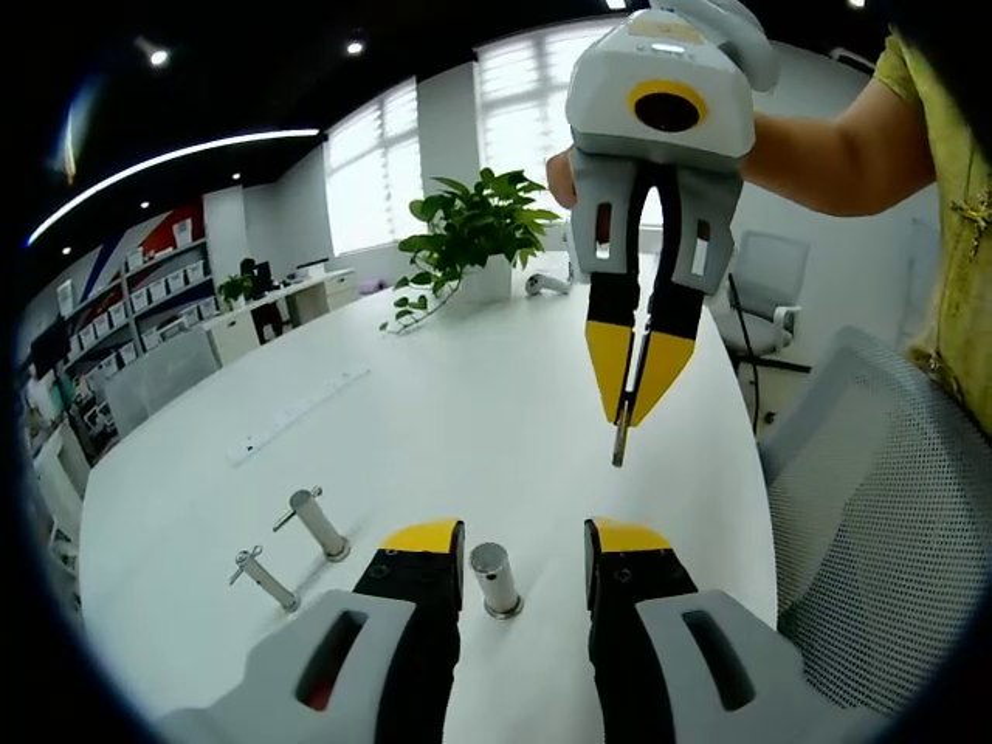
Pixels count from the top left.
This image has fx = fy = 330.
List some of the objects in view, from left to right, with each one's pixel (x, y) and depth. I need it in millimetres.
- white window blind: [372, 157]; 2633 mm
- green potted plant: [496, 219]; 682 mm
- gray mesh chair: [769, 270]; 1244 mm

